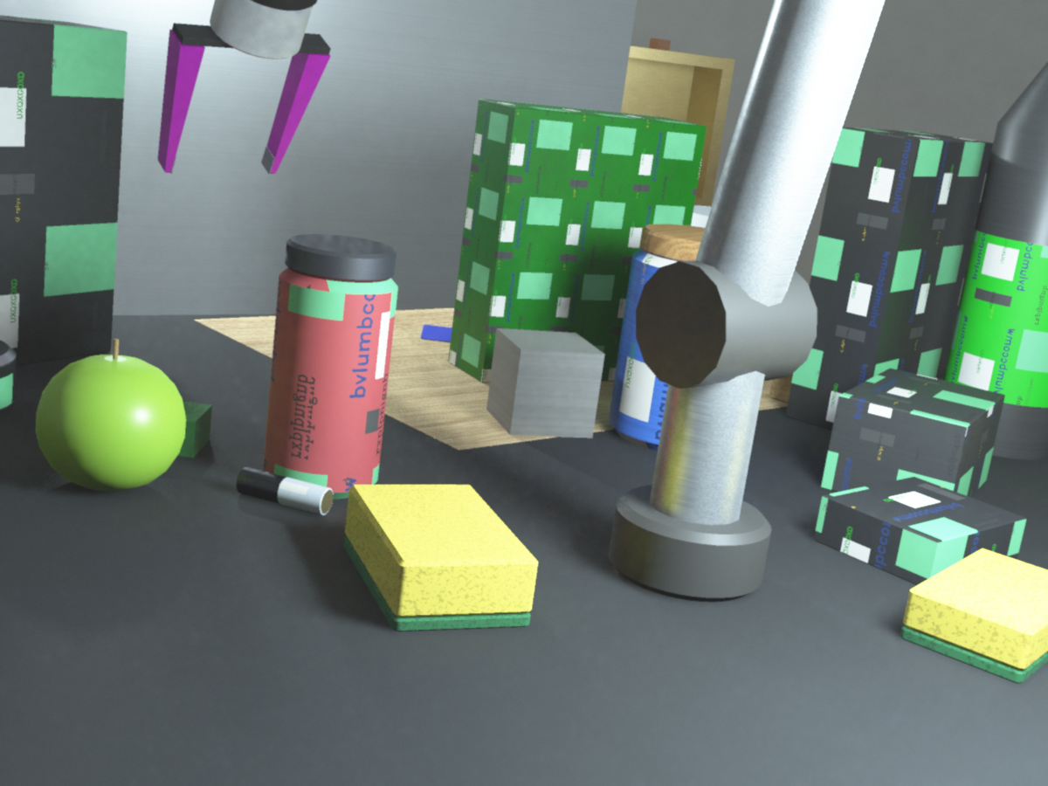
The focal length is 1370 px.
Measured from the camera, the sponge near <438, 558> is 58.5 centimetres away.
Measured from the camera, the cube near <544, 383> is 88.5 centimetres away.
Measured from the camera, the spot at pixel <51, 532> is 64.1 centimetres away.
